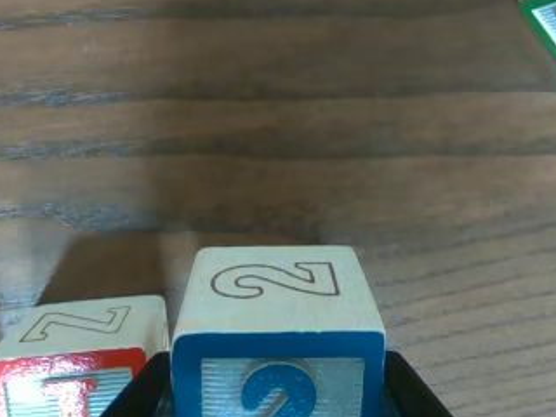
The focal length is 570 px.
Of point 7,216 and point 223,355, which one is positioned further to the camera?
point 7,216

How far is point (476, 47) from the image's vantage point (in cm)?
12.9

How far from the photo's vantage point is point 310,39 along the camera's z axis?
125mm

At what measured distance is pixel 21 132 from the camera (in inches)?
4.82

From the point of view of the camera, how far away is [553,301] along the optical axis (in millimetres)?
141

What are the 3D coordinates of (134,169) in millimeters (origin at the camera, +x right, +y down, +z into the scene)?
(-32, -9, 126)

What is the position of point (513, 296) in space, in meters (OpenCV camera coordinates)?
(0.058, 0.021, 0.140)

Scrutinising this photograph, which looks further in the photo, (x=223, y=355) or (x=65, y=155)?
(x=65, y=155)

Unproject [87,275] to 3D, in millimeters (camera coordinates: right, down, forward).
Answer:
(-43, 15, 129)

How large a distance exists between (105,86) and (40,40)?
0.054 feet

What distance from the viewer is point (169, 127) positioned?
125 mm

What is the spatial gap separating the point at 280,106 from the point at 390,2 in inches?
1.35

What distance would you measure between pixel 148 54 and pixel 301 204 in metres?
0.048

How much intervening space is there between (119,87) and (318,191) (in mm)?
51

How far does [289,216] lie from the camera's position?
0.131 metres

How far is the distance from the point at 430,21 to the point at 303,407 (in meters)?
0.090

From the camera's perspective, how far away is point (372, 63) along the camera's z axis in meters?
0.128

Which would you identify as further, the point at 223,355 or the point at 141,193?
the point at 141,193

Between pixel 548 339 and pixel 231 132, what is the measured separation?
0.094 m

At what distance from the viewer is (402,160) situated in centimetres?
13.2

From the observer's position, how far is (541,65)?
0.432 feet
